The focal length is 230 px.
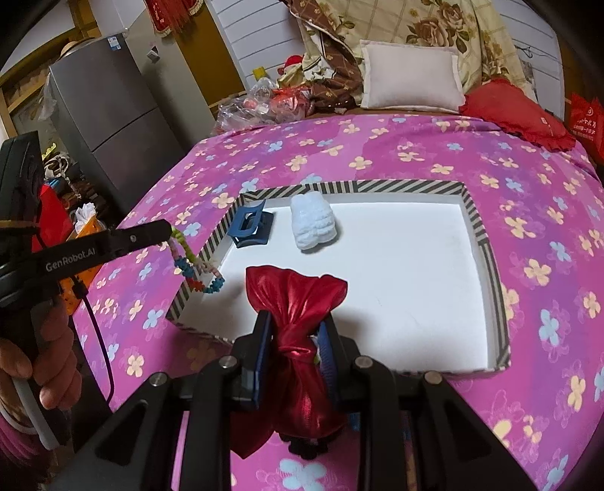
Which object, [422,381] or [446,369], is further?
[446,369]

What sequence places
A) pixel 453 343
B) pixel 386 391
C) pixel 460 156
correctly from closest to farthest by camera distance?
pixel 386 391, pixel 453 343, pixel 460 156

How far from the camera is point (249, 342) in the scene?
0.088 metres

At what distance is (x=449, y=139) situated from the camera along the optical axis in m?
0.354

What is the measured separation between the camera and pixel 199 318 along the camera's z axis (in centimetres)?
25.8

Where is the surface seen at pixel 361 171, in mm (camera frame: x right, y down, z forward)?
(118, -148, 361)

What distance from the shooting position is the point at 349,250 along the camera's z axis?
255 mm

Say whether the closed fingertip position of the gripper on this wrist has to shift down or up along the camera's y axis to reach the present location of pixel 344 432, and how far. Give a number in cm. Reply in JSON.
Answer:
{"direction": "down", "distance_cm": 9.9}

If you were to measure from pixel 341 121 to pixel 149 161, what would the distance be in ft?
3.870

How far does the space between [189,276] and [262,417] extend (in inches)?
5.91

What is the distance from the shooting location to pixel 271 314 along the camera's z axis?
4.50 inches

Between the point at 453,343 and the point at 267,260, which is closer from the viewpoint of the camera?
the point at 453,343

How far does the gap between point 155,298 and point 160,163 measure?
4.174 feet

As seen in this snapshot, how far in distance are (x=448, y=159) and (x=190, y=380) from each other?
458mm

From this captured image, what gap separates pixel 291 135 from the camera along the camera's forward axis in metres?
0.588

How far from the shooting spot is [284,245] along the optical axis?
294 millimetres

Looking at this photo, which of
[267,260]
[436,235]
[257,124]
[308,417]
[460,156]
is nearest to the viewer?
[308,417]

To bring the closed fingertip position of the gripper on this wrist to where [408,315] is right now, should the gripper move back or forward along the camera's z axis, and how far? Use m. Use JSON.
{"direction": "forward", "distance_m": 0.056}

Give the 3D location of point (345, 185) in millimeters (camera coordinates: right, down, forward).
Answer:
(71, -96, 289)

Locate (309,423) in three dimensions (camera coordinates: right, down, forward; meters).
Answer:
(0.008, 0.070, 0.080)

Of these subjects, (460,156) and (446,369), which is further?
(460,156)

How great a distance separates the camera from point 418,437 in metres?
0.049

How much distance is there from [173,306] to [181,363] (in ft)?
0.224

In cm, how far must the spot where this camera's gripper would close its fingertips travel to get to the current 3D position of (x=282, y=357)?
3.1

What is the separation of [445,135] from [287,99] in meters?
0.664

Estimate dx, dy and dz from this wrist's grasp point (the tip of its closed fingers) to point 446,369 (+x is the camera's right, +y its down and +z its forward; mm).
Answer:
(126, 54, 12)

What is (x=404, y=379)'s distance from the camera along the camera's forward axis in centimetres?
6.8
